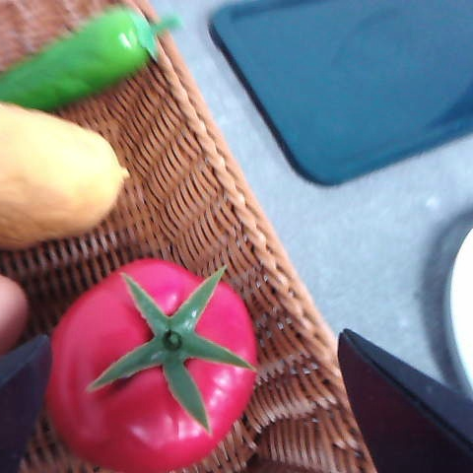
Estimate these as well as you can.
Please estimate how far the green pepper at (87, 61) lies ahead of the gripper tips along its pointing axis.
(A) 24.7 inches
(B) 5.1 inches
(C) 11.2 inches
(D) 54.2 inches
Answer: (B)
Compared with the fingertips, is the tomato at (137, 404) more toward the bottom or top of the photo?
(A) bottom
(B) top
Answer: (A)
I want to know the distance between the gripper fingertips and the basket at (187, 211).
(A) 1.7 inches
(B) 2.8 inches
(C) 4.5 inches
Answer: (C)
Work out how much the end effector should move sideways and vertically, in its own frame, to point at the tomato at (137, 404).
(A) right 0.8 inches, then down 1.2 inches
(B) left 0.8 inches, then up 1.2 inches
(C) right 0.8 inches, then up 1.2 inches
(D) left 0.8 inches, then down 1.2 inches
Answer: (D)
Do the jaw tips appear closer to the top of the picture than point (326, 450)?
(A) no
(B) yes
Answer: (B)
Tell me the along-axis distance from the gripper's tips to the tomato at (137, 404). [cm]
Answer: 1.3 centimeters
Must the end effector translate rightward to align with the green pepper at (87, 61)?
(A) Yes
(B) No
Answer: (B)
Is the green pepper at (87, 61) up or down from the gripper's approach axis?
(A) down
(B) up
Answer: (B)
